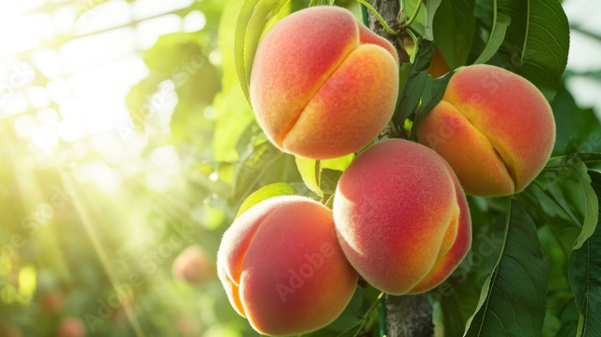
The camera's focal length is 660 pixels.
How far away from the viewer does the ripe peach at [402, 218] sit? Answer in a sentence.
Answer: In this image, the depth of the ripe peach at [402, 218] is roughly 0.302 m.
Less than 0.6 m from the camera: is that where the spot at pixel [284, 261] is? Return a boolean.
Answer: True
Using depth, how far is the peach at [323, 83] from the ripe peach at [402, 218]? Answer in a sentence.
Answer: Measured in 3D, the distance from the peach at [323, 83] to the ripe peach at [402, 218] is 0.073 m.
Tell me the distance from the viewpoint to the peach at [323, 83]. Answer in a sentence.
Answer: The distance from the camera to the peach at [323, 83] is 0.313 m.
